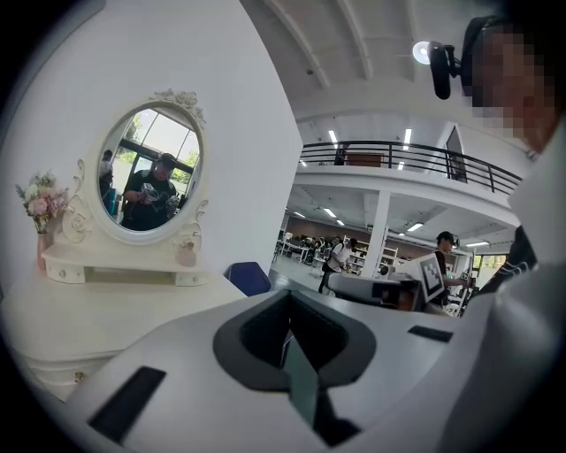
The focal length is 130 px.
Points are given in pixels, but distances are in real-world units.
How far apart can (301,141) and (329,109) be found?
381.7cm

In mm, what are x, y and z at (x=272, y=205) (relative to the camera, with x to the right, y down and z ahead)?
(-96, -163, 1084)

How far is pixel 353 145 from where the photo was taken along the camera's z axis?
9.923ft

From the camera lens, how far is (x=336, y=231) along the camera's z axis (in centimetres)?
450.3

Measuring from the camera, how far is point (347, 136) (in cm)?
412.5

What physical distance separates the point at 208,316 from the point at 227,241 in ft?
2.572

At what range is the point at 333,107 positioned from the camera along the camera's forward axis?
3263mm

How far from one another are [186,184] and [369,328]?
0.716 meters

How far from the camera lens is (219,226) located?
0.716m

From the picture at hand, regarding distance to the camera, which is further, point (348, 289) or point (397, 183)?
point (397, 183)

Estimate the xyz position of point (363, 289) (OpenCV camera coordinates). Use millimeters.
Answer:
(96, 78, 138)

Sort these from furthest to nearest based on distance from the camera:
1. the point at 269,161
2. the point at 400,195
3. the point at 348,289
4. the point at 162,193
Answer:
the point at 400,195 → the point at 269,161 → the point at 162,193 → the point at 348,289

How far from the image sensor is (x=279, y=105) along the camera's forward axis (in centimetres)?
85.8

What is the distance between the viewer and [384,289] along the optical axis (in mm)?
134

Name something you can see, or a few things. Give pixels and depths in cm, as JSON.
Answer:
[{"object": "container", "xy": [186, 257], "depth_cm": 47.6}]

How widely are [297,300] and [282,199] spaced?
1.123 m

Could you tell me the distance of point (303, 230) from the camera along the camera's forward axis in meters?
4.915

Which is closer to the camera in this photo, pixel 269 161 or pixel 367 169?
pixel 269 161
